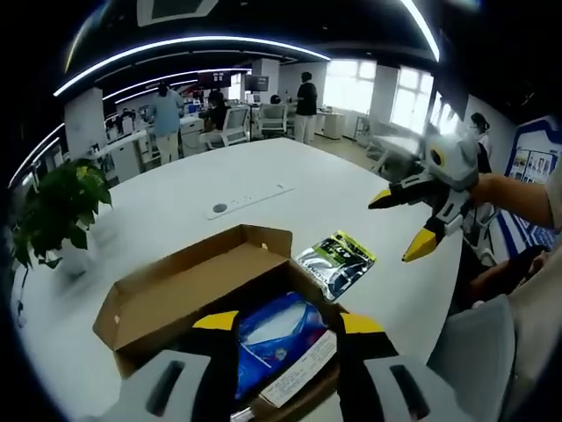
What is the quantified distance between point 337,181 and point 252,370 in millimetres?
649

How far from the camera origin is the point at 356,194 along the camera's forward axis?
1.983ft

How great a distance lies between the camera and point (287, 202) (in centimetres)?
53.1

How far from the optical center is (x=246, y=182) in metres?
0.611

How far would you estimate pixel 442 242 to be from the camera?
45.2 cm

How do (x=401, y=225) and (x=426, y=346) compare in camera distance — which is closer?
(x=426, y=346)

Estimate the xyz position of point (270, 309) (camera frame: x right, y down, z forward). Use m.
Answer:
(-0.027, 0.109, 0.237)

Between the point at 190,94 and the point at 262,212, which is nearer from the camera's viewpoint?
the point at 262,212

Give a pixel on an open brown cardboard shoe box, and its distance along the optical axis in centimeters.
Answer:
[189,283], 25.5 centimeters

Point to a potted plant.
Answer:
[55,211]

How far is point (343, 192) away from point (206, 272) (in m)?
0.497

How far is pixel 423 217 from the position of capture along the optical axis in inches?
21.52

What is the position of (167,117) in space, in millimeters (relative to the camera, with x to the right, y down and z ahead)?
(-1607, -1468, 1688)

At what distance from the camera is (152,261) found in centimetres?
32.7

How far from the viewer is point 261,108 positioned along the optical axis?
2.560 m

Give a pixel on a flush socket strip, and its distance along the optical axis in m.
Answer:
(249,200), 0.528 m

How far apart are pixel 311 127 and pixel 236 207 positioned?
331.8 centimetres

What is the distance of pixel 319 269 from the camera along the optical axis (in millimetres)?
355

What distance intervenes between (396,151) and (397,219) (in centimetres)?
169.8

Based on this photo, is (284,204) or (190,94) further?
(190,94)

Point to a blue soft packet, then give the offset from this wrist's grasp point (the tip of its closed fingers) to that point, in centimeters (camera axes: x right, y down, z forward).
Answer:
(279, 323), offset (-1.1, 7.2, 9.5)
